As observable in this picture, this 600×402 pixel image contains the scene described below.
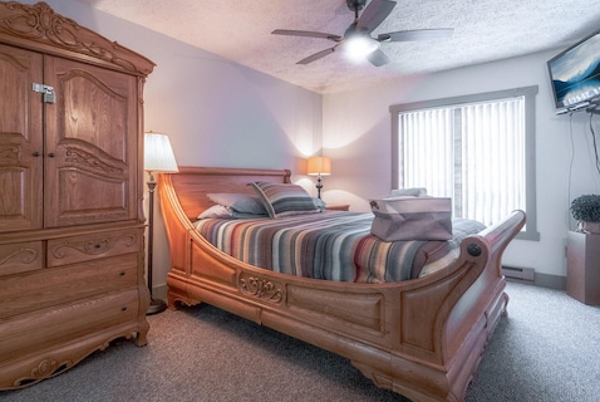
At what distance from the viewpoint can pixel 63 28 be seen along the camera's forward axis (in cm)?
170

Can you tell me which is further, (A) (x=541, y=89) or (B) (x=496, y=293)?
(A) (x=541, y=89)

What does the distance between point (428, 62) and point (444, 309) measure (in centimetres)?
333

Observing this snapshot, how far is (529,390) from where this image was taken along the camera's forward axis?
1.83 metres

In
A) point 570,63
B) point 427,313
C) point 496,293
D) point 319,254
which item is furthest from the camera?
point 570,63

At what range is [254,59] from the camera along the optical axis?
12.0 ft

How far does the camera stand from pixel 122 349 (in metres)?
2.10

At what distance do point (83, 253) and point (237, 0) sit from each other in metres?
2.15

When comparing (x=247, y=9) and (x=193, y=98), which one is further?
(x=193, y=98)

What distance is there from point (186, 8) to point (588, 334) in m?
4.01

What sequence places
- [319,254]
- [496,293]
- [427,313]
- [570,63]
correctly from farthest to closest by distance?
1. [570,63]
2. [496,293]
3. [319,254]
4. [427,313]

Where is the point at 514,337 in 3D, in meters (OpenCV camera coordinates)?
(1.54, 0.98, 2.44)

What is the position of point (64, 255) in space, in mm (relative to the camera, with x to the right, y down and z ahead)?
(-1360, 311, 1792)

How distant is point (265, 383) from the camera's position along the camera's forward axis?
1817 millimetres

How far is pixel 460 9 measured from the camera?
2691 mm

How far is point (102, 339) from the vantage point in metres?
1.94

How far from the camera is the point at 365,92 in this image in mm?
4821

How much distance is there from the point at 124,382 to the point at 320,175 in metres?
3.73

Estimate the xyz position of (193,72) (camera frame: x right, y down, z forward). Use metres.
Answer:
(-1.13, -1.37, 3.28)

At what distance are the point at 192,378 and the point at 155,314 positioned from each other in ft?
3.45

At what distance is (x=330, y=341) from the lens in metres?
1.84

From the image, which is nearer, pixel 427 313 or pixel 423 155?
pixel 427 313

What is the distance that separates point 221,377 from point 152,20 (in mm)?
2923
